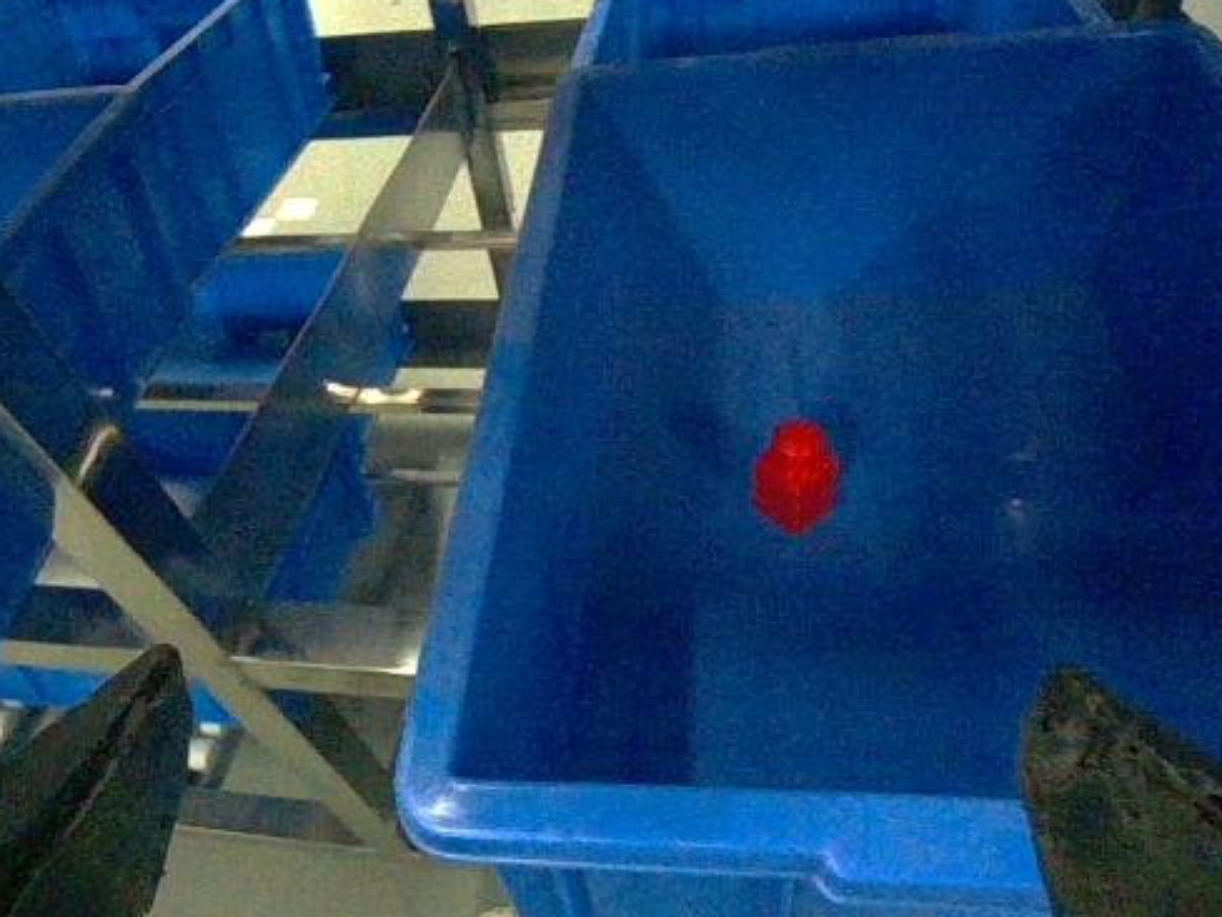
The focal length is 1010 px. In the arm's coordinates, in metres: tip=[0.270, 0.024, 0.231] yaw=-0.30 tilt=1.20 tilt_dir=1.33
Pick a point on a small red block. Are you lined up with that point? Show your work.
Small red block: at (795, 474)
Spot straight below the gripper: below the picture
Gap right in the picture ≈ 0.075 m
Gap up in the picture ≈ 0.269 m
Picture right, in the arm's axes = (cos(yaw), sin(yaw)) = (cos(-0.30), sin(-0.30)) = (0.955, -0.296)
Picture up, in the arm's axes = (-sin(yaw), cos(yaw)) = (0.296, 0.955)
Move = gap right × picture right + gap up × picture up = 0.075 × (0.955, -0.296) + 0.269 × (0.296, 0.955) = (0.151, 0.235) m
New position = tip + move = (0.270, 0.024) + (0.151, 0.235) = (0.421, 0.259) m
Length of the move = √(0.151² + 0.235²) = 0.279 m
Lined up (within 0.02 m)? 0.279 ≥ 0.02, so no
